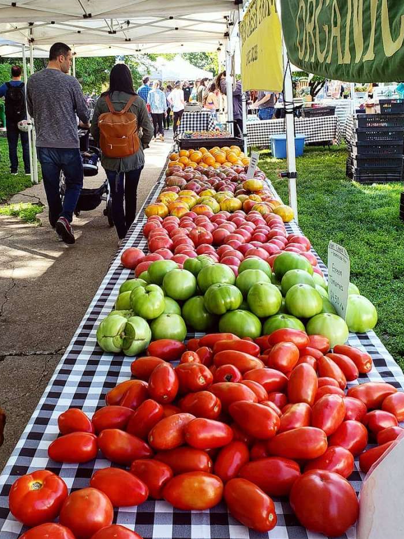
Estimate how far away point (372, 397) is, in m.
1.438
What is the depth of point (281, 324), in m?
1.823
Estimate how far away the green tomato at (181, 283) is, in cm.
213.5
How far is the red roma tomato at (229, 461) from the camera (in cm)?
118.4
